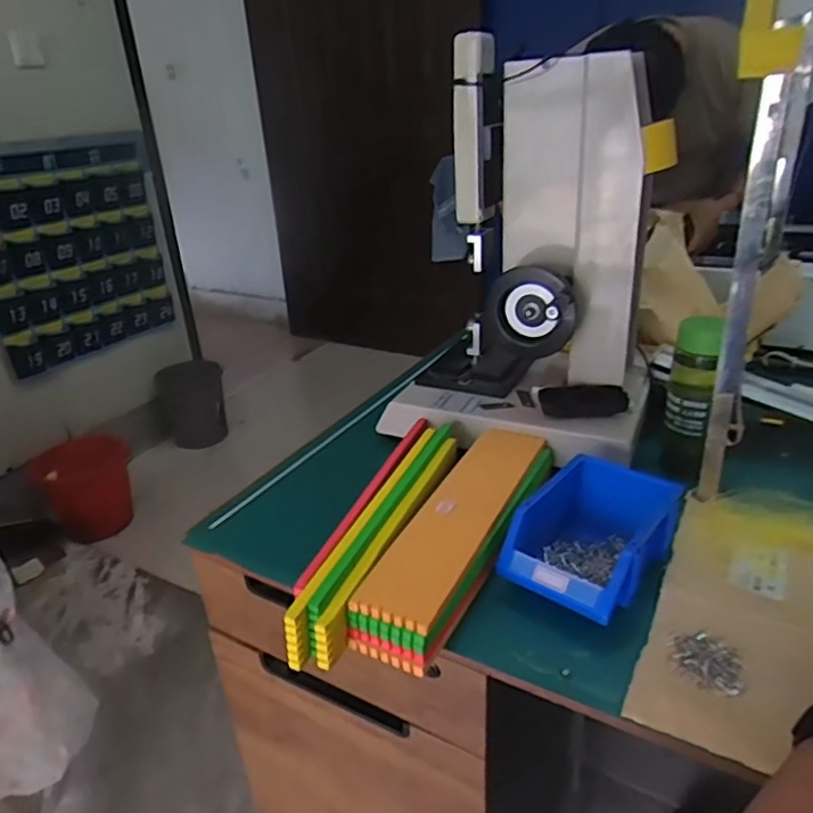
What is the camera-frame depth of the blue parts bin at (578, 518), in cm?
68.5
